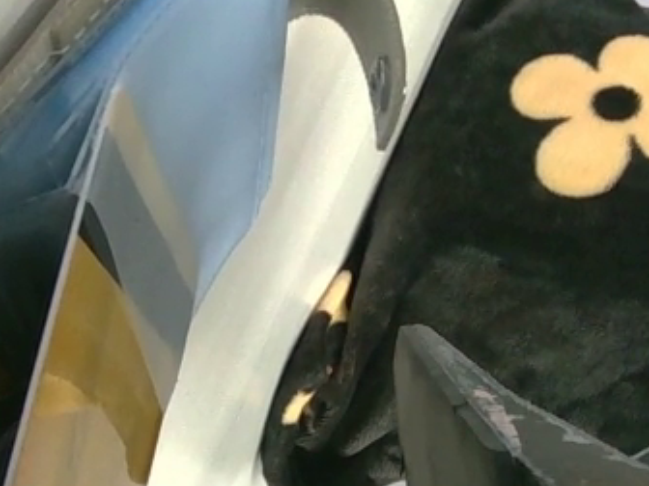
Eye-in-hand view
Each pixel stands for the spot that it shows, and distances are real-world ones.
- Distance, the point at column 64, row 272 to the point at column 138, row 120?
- 2.7 cm
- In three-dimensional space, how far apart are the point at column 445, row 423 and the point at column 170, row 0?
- 6.7 cm
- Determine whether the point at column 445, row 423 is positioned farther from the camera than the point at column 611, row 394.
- No
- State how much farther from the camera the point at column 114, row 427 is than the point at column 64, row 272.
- 2.7 cm
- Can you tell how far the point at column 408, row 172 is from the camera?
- 47.1 cm
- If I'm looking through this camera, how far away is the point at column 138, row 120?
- 11.3 cm
